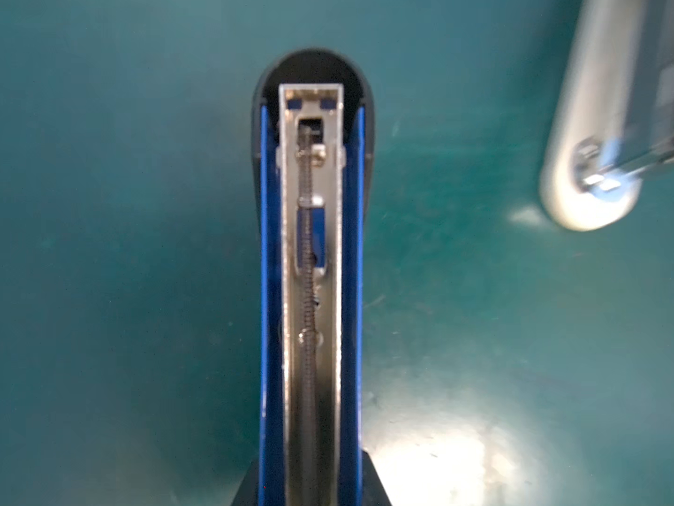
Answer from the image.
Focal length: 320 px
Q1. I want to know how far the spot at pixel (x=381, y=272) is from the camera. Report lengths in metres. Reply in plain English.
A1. Close to 0.137 m.

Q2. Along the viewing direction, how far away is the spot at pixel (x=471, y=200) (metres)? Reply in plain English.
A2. About 0.150 m.

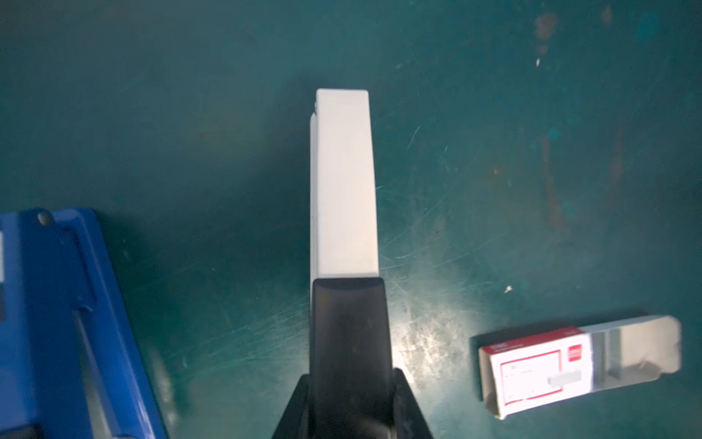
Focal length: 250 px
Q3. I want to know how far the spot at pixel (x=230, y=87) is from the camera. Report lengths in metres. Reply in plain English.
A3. Close to 0.136 m.

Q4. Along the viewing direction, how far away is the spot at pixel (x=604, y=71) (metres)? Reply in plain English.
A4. About 0.156 m.

